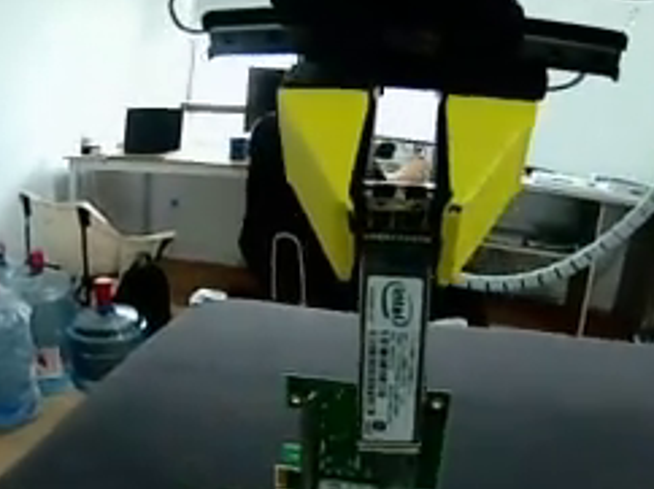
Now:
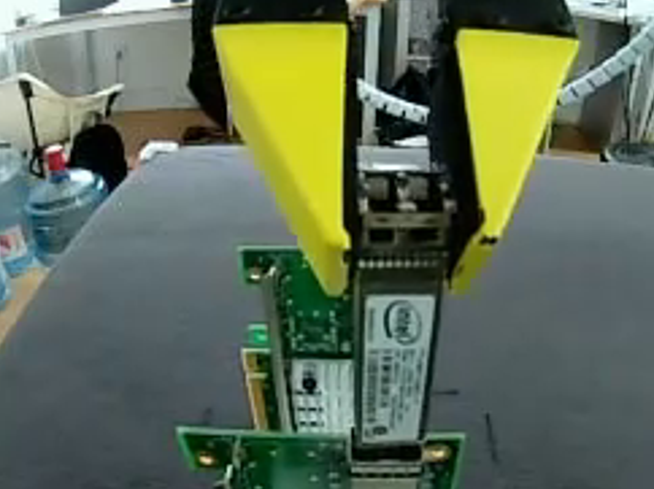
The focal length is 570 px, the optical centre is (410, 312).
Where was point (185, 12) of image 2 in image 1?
[242, 171]
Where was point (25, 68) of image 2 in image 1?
[85, 197]
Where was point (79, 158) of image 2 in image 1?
[126, 295]
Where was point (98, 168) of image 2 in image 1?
[143, 310]
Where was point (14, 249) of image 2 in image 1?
[51, 369]
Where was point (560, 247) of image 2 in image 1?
[579, 418]
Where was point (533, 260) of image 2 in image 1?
[552, 429]
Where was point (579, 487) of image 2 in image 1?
out of view
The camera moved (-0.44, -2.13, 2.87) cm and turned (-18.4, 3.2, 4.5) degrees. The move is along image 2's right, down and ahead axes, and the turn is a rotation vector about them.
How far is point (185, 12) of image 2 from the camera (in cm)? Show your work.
Match in image 1: (242, 171)
Lens distortion: too large to triangulate
Estimated depth ≈ 194.8 cm
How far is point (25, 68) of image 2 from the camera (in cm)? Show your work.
Match in image 1: (85, 197)
Lens distortion: too large to triangulate
Estimated depth ≈ 218.9 cm
